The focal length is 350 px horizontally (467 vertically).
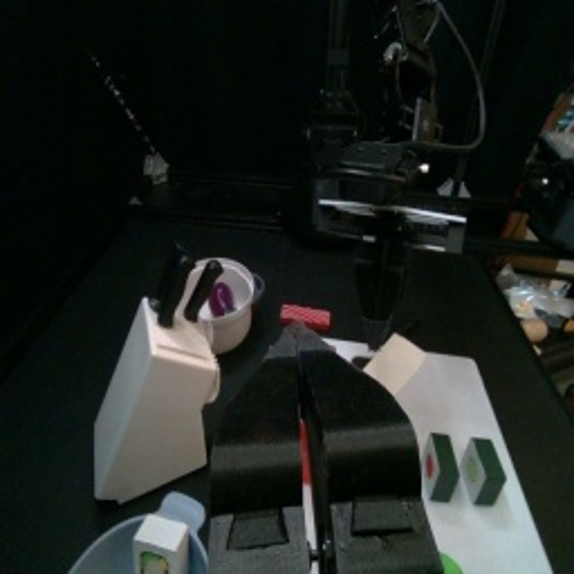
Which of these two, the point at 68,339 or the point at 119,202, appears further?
the point at 119,202

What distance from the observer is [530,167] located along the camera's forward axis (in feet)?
2.537

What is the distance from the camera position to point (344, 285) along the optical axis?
22.23 inches

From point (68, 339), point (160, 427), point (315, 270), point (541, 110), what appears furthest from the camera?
point (541, 110)

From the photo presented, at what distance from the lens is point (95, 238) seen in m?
0.601

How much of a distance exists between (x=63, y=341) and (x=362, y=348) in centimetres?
39.5

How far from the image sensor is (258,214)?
707 millimetres

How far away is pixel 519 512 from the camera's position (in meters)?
0.332

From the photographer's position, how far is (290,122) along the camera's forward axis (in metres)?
0.762

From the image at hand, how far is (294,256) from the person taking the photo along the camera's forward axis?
614mm

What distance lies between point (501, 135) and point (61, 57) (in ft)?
2.679

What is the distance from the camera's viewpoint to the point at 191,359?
0.303 meters

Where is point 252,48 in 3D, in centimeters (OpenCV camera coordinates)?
(-7.2, -36.7, 70.7)

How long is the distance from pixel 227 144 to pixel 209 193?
0.099 m

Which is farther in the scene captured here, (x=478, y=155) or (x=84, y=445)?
(x=478, y=155)

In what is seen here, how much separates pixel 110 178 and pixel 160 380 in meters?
0.474

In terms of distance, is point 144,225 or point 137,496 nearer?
point 137,496

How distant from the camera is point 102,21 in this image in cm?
60.0

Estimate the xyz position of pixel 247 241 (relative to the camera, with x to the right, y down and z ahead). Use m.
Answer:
(-0.074, -0.066, 0.644)

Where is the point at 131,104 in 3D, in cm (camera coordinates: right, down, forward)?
(-31.4, -27.8, 69.9)

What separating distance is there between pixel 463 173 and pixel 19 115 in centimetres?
79.3

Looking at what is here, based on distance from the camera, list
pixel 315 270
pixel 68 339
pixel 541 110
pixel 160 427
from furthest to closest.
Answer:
pixel 541 110 > pixel 315 270 > pixel 68 339 > pixel 160 427

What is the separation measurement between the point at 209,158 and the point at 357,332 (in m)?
0.500
